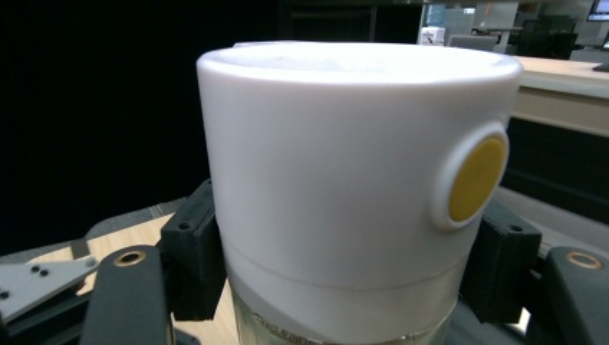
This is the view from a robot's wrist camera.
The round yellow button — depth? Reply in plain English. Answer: Depth: 5.7 centimeters.
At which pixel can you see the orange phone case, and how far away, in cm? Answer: I can't tell, because I don't see any orange phone case.
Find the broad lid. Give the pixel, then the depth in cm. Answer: (345, 166), 5.1 centimeters
